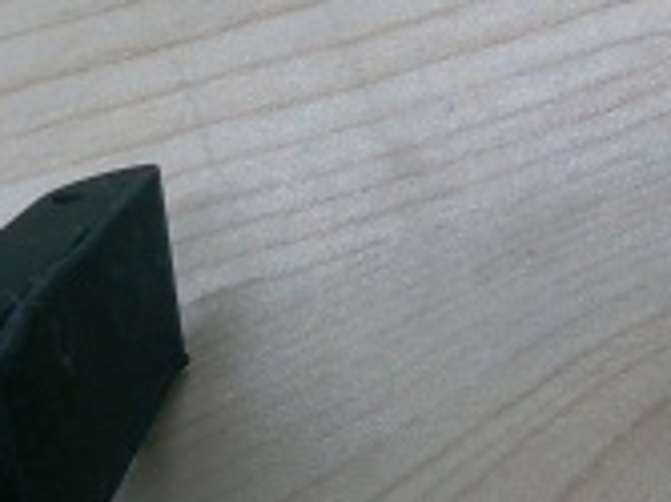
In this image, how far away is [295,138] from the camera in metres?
0.115

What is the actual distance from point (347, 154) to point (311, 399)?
0.105 feet

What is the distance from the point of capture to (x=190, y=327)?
106 millimetres

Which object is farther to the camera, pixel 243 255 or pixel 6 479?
pixel 243 255

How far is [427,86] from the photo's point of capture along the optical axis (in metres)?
0.116

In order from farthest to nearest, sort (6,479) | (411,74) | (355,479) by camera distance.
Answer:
(411,74), (355,479), (6,479)

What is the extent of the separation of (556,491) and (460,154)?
44mm

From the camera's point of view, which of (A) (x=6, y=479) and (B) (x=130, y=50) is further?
(B) (x=130, y=50)

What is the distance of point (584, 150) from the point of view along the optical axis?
0.109 meters

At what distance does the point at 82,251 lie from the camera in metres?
0.071

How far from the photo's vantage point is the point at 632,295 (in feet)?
0.332

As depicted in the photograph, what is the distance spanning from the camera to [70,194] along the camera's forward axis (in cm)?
8.3

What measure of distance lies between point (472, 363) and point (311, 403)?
0.019 metres

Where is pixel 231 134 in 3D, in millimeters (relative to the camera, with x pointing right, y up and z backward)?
(-13, 15, -116)

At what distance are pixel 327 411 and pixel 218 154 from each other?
0.120ft

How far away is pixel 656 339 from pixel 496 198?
0.086 feet

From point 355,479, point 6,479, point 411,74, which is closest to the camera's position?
point 6,479

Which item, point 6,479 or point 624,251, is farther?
point 624,251

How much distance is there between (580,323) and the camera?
0.101 m

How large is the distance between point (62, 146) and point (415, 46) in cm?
4.8

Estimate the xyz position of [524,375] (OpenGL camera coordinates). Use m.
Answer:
(0.022, -0.014, -0.099)

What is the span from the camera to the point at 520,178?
109mm

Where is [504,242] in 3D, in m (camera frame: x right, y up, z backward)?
(0.021, 0.001, -0.106)
